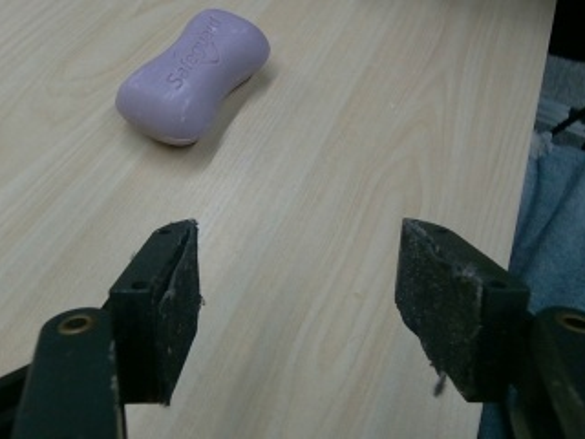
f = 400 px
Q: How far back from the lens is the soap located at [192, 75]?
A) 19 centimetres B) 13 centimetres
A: A) 19 centimetres
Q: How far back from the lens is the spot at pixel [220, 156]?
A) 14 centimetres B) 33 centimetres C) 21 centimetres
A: C) 21 centimetres
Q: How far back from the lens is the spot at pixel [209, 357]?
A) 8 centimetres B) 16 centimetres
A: B) 16 centimetres
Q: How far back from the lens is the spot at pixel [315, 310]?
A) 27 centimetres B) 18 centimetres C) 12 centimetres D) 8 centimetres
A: B) 18 centimetres
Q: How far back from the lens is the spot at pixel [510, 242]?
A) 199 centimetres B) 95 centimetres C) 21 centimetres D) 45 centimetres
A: C) 21 centimetres
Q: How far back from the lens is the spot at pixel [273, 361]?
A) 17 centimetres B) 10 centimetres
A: A) 17 centimetres
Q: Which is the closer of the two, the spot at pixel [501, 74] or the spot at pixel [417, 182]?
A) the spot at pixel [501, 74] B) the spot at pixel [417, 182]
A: B) the spot at pixel [417, 182]
